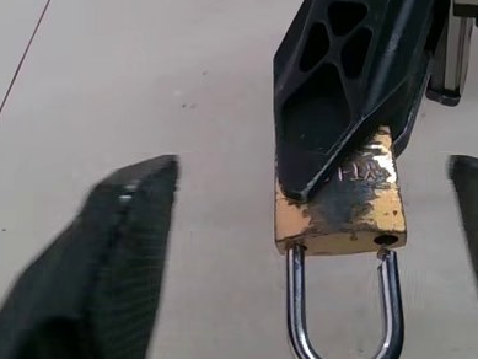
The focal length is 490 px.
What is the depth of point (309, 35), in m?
0.108
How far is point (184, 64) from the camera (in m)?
0.298
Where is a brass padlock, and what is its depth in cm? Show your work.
Pixel: (343, 205)
Opposite edges: (286, 269), (396, 254)
Size in pixels = sqrt((396 - 286)^2 + (269 - 254)^2) = 111 px
Actual size: about 2.2 cm
Depth = focal length * actual size / size in pixels = 490 * 2.2 / 111 = 9.7 cm
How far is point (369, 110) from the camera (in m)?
0.095
